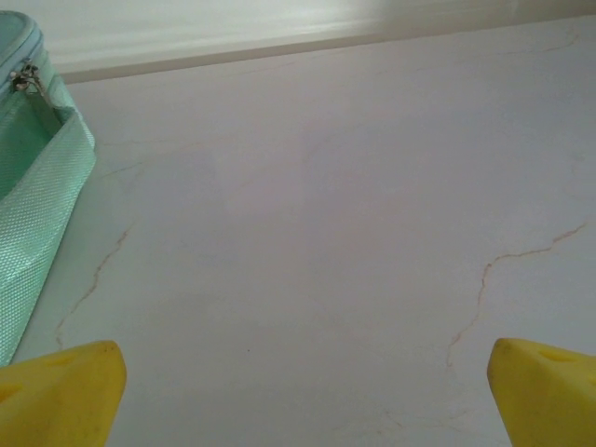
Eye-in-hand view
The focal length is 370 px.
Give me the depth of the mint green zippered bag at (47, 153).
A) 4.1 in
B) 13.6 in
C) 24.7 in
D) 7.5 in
D

